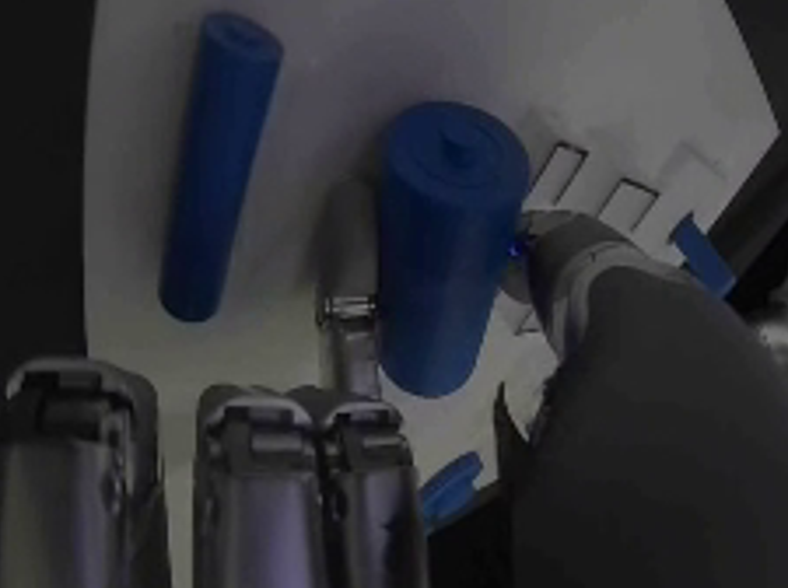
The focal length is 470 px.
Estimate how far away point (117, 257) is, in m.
0.086
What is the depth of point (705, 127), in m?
0.190
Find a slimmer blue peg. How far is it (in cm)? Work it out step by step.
Pixel: (218, 166)
Opposite edges: (185, 321), (246, 19)
Apparent span = sqrt((246 - 185)^2 + (321 - 19)^2) = 308 px
True span: about 4.8 cm
Depth = focal length * true span / apparent span = 470 * 4.8 / 308 = 7.3 cm
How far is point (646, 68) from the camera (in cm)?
13.9
